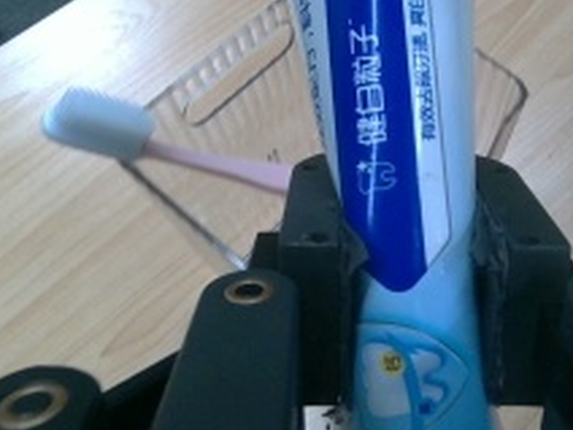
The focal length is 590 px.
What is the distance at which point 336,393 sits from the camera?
0.084 meters

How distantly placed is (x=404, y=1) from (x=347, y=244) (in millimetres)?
36

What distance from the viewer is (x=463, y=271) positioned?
0.085m

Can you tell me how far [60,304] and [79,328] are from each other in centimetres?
1.7

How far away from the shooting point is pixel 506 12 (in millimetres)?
343

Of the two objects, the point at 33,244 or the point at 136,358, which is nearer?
the point at 136,358

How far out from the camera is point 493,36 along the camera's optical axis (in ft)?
1.102

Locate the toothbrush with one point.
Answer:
(141,144)

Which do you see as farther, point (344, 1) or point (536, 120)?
point (536, 120)

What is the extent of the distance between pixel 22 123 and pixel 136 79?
0.222ft

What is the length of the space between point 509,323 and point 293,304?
0.031 m

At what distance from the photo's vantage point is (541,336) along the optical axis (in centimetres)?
7.9

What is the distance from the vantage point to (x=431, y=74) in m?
0.082

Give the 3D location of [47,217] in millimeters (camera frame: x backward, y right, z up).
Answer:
(-322, -122, -1)

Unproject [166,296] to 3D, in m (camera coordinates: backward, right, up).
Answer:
(-0.290, -0.056, -0.039)

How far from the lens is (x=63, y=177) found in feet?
1.092

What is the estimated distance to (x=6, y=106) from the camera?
363 mm

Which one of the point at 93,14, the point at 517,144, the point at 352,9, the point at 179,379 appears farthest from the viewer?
the point at 93,14
